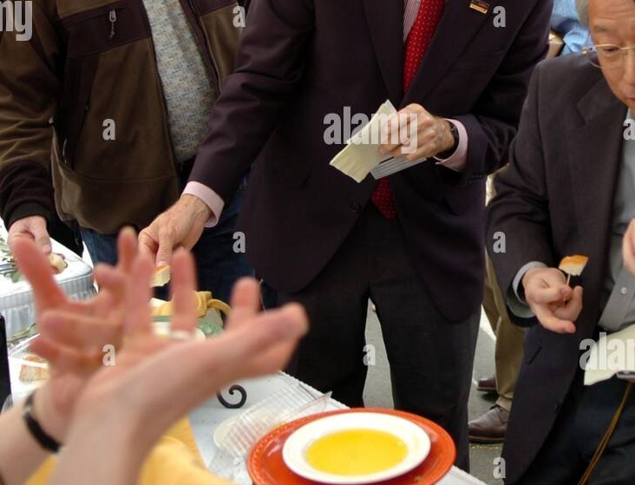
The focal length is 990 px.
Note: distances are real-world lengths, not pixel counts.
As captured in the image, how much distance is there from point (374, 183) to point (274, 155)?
0.36m

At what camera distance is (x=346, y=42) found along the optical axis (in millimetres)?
2880

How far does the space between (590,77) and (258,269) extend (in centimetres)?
120

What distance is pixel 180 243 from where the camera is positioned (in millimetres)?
2614

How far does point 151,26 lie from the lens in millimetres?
3311

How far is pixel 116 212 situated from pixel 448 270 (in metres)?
1.17

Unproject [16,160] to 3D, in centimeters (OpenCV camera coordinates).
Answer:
(-92, -25, 307)

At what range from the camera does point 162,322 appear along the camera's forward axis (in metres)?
2.23

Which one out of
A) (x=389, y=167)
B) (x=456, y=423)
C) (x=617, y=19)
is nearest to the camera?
(x=617, y=19)

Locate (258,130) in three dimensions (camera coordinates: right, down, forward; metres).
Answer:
(-0.17, -0.33, 2.94)

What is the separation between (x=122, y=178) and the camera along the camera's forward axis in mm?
3407

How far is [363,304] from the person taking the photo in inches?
123

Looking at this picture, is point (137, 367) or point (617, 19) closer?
point (137, 367)

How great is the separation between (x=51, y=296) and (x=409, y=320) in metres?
1.95

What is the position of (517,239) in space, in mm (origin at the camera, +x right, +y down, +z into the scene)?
(523, -6, 2564)

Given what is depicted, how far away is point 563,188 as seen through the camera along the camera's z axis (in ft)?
8.34

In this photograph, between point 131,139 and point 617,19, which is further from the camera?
point 131,139

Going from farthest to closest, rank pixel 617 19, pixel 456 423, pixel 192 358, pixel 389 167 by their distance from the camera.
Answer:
pixel 456 423 → pixel 389 167 → pixel 617 19 → pixel 192 358

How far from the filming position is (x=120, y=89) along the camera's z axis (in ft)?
10.8

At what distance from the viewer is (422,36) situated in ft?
9.47

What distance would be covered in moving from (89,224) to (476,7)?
1566 mm

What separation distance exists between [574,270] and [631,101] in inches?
17.1

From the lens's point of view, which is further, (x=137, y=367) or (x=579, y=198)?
(x=579, y=198)
